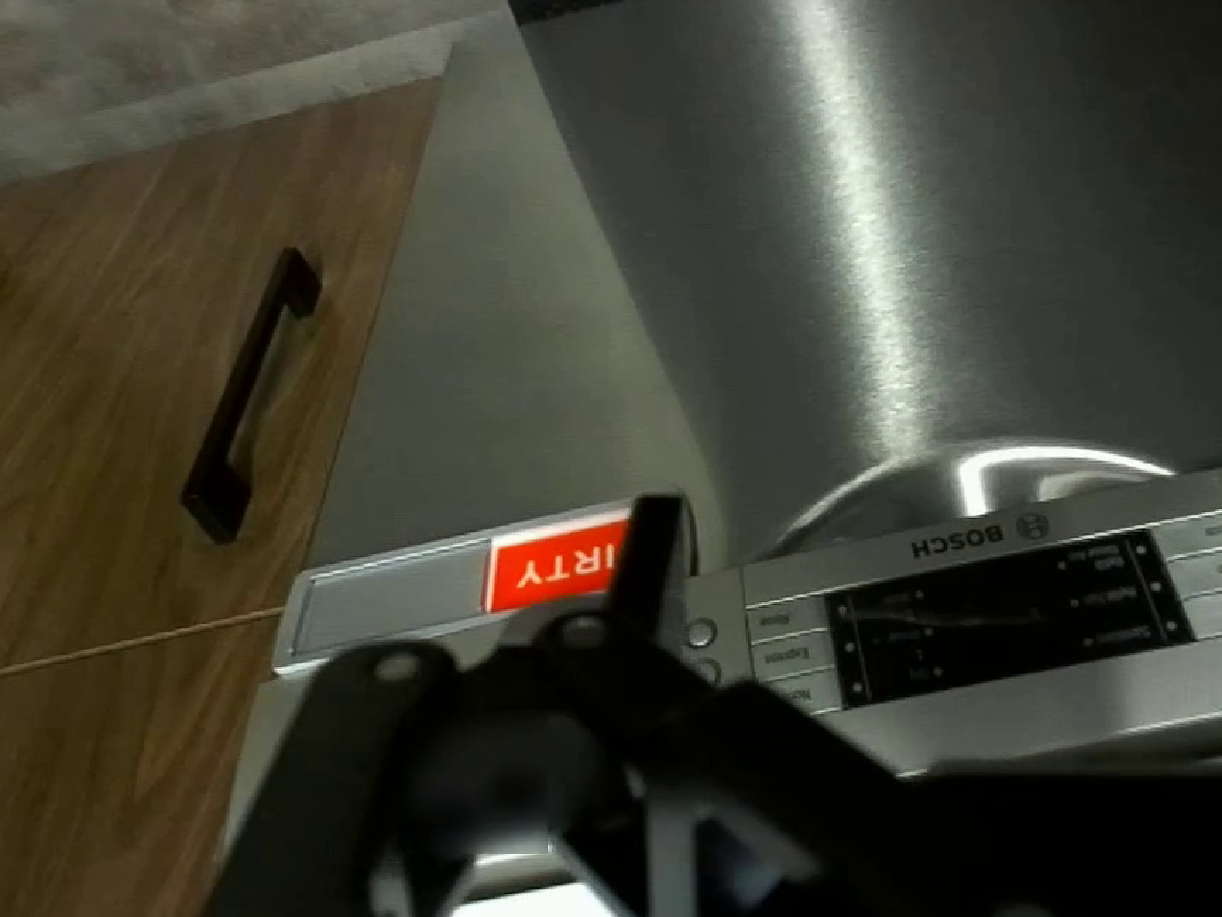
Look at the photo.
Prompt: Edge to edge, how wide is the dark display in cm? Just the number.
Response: 4.2

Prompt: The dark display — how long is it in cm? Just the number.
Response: 11.9

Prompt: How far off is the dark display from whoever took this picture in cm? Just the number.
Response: 36.2

